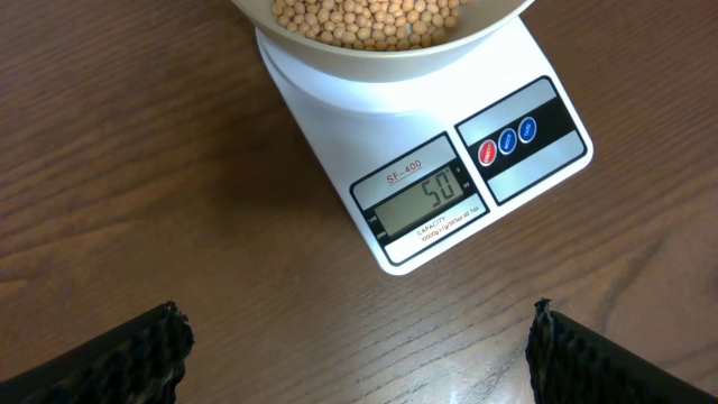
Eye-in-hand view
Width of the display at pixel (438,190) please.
I'd put it at 0.020 m.

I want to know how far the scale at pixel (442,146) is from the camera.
The camera is 0.215 m from the scale at pixel (442,146).

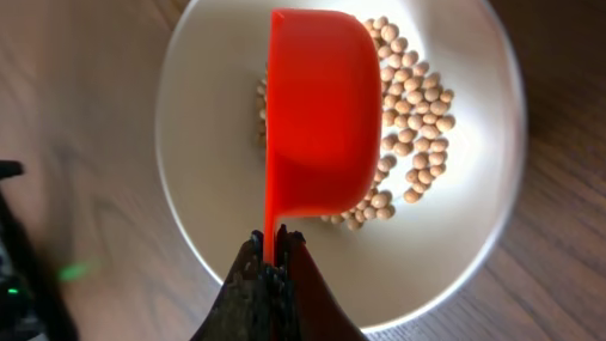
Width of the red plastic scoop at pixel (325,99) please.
I'd put it at 0.028 m.

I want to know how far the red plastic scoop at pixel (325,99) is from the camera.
The camera is 0.092 m from the red plastic scoop at pixel (325,99).

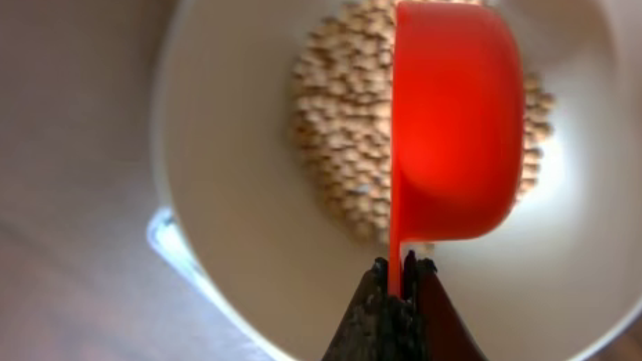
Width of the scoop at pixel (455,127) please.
I'd put it at 0.028 m.

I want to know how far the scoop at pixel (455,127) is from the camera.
The camera is 0.091 m from the scoop at pixel (455,127).

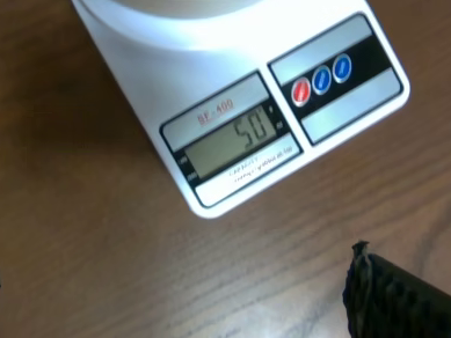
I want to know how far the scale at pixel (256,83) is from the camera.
The camera is 0.216 m from the scale at pixel (256,83).

